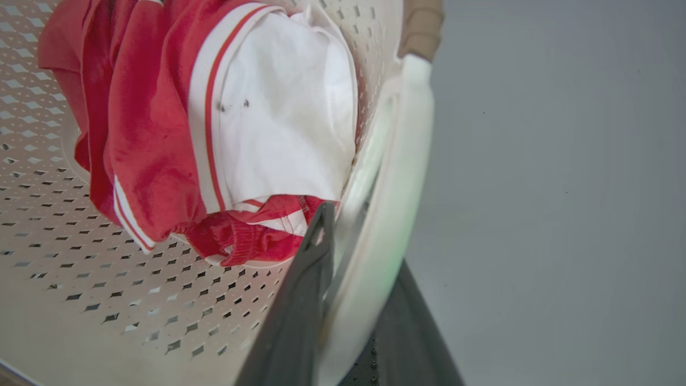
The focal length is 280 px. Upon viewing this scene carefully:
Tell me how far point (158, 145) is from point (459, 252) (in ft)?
1.10

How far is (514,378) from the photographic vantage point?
0.34 metres

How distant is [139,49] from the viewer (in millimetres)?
156

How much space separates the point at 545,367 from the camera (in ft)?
1.10

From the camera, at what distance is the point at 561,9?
356 mm

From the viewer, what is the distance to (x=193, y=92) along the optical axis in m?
0.16

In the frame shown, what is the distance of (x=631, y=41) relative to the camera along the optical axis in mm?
349

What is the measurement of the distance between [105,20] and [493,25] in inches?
16.56

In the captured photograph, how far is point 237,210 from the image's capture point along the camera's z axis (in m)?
0.18

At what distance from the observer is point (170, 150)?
6.05 inches

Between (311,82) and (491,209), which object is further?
(491,209)

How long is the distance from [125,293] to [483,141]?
38.7 centimetres

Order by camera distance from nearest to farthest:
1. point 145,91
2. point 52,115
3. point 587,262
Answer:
1. point 145,91
2. point 52,115
3. point 587,262

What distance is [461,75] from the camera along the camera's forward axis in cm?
35.9

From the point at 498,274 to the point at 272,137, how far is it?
13.29 inches

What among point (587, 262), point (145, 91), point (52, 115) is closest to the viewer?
point (145, 91)

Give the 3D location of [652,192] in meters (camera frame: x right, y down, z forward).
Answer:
(0.406, -0.001, 0.345)

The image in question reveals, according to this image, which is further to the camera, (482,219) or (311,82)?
(482,219)

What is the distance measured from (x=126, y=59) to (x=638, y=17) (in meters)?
0.57

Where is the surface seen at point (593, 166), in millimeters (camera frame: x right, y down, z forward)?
(326, -35, 352)

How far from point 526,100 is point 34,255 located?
19.90 inches

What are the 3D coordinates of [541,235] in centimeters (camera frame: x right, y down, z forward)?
(25.1, 5.4, 34.9)

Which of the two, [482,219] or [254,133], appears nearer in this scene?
[254,133]
